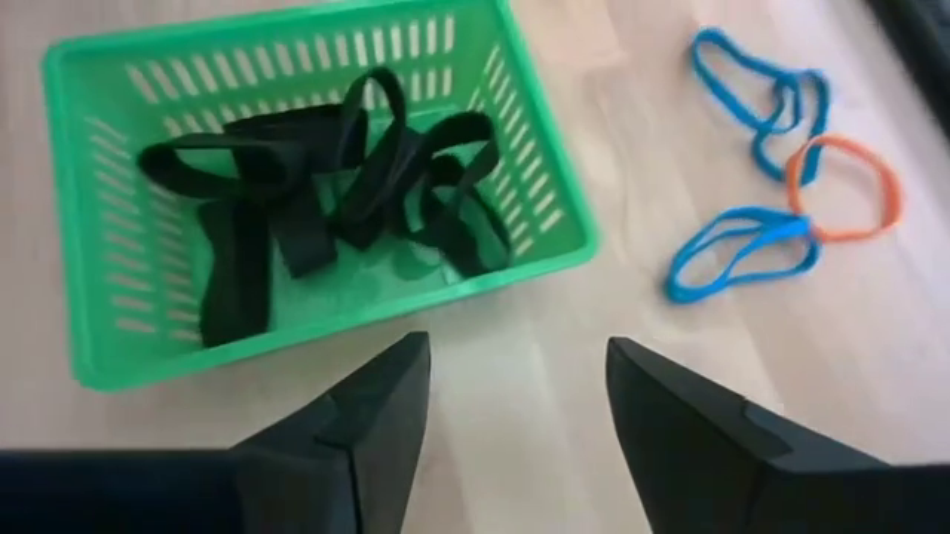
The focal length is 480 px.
**Question:** Tapping the short orange stretch on its right edge sends it which way, toward the centre or away from the centre of the image?
**Answer:** toward the centre

**Question:** If the hand sits mid-frame, which side of it, left or right, has more room to spare because of the short orange stretch?
**Answer:** left

**Question:** To centre the green basket at [150, 83], which direction would be counterproductive to pan, left or right?
**Answer:** right

